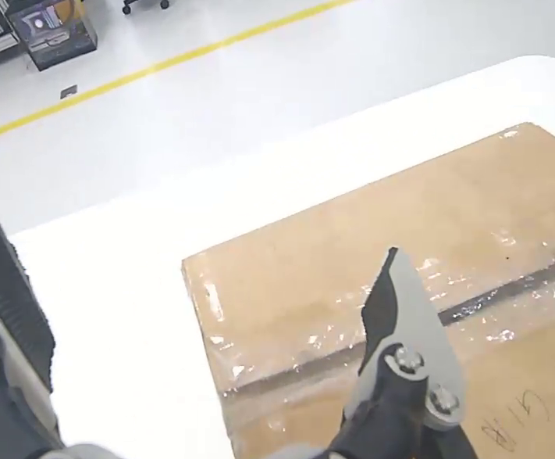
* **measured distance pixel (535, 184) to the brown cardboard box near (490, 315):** 0.117 metres
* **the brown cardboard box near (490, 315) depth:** 0.244 metres
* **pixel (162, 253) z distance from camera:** 0.509 metres
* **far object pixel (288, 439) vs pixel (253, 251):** Pixel (253, 251)
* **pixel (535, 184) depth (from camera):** 0.301 metres
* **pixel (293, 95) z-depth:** 1.766 metres
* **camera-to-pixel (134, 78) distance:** 2.088 metres
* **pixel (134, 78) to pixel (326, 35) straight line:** 1.096 metres
